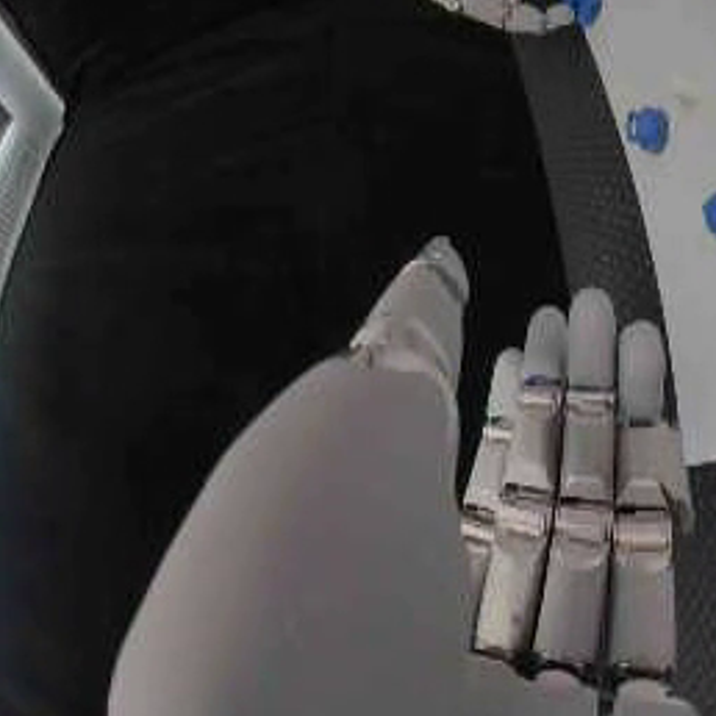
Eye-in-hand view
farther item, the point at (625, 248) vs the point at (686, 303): the point at (625, 248)
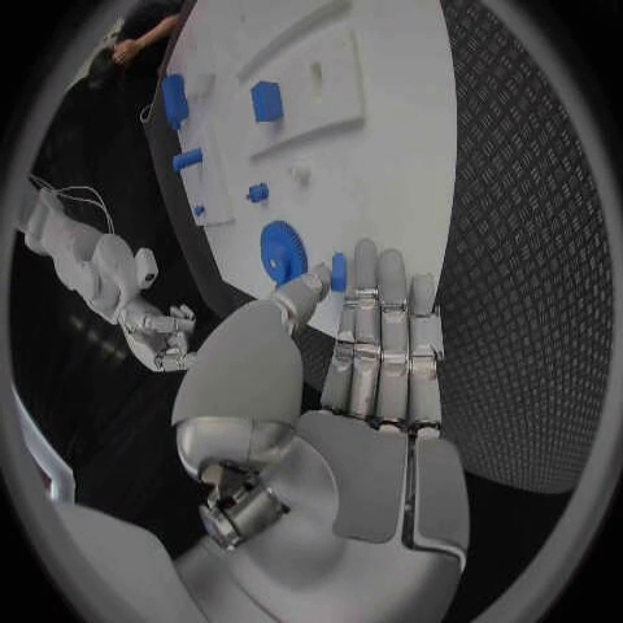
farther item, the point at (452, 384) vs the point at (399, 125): the point at (452, 384)
